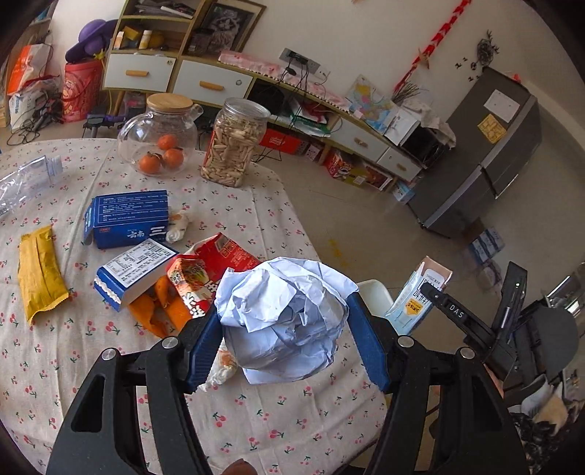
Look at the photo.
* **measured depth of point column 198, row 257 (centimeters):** 22
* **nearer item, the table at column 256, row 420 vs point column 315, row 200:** table at column 256, row 420
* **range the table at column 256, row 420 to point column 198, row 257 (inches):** 8
